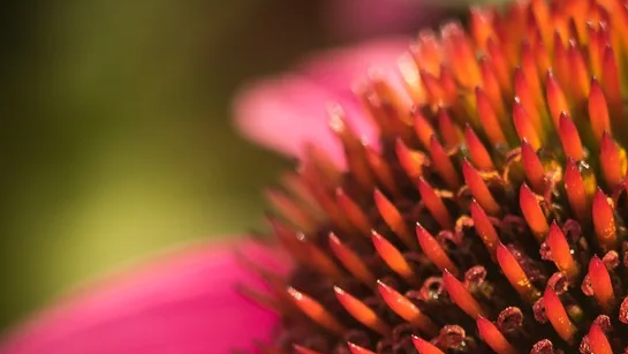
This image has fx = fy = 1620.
Is the distance from the camera to the point at <191, 141> greater than the distance to the point at <501, 175>?

Yep.

Could you work out the distance between the point at <191, 141> and the pink petal seen at <314, 97>? Answer in a sentence.

They're about 0.029 m apart.

Depth of the pink petal seen at <314, 97> from the viewer? Tell me briefly.

Looks like 0.088 m.

Of the two, the point at <50, 15> and the point at <538, 242>, which is closest to the camera? Answer in a sentence.

The point at <538, 242> sits closer.

Please estimate how far the point at <50, 15> lies from the point at <501, 175>. Tell me briefly.

0.058 m or so.

